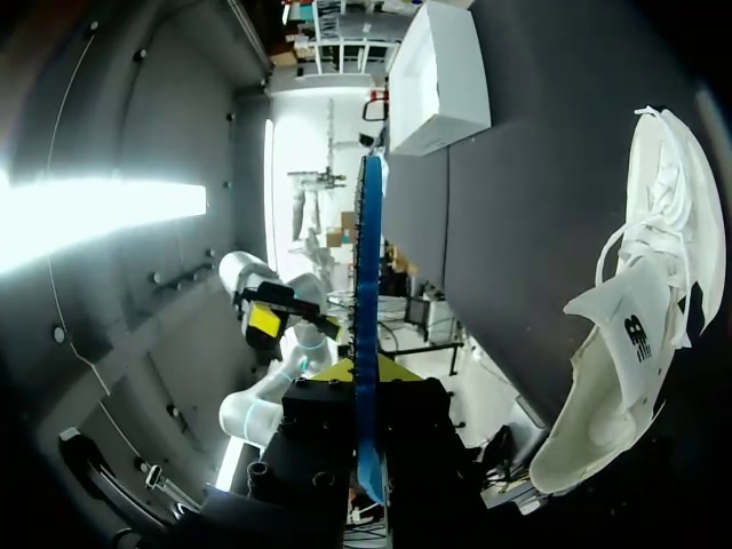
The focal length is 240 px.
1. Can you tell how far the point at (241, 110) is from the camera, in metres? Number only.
3.71
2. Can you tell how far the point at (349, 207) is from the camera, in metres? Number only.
4.49
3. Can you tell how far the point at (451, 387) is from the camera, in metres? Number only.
2.12
